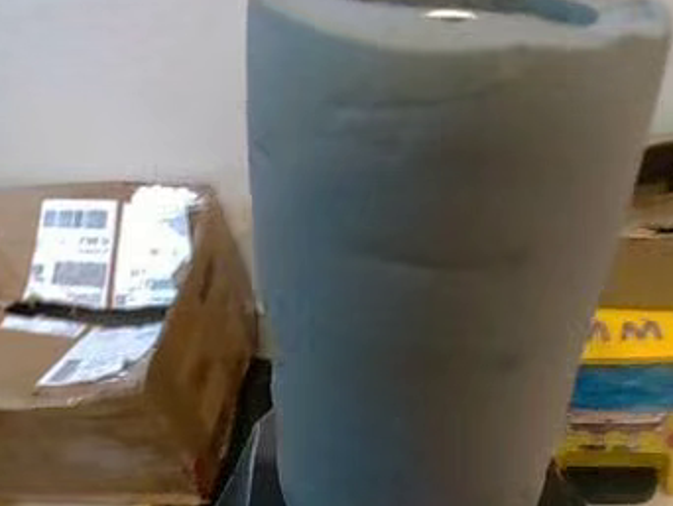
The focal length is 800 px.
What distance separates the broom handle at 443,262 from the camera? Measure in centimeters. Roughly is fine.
It's about 7 cm away.
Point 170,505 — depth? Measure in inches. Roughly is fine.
That's 35 in.
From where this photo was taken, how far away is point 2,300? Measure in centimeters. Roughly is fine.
Maybe 88 cm.
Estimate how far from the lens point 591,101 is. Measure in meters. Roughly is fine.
Point 591,101 sits about 0.06 m away.
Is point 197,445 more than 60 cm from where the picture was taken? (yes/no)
Yes
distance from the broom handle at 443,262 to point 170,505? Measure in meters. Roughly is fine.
0.90 m or so.
